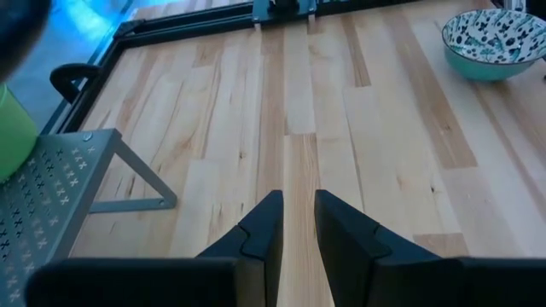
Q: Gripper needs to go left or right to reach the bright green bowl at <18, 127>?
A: Pretty sure it's left.
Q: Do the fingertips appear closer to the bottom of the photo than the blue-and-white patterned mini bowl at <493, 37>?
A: Yes.
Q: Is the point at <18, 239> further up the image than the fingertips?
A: No.
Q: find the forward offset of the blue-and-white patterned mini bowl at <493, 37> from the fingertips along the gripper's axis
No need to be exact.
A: Around 32cm to go.
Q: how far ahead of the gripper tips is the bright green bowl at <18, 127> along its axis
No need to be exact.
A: 13cm ahead.
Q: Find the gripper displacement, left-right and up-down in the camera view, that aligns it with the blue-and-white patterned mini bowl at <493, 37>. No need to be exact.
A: Approximately 29cm to the right and 8cm up.
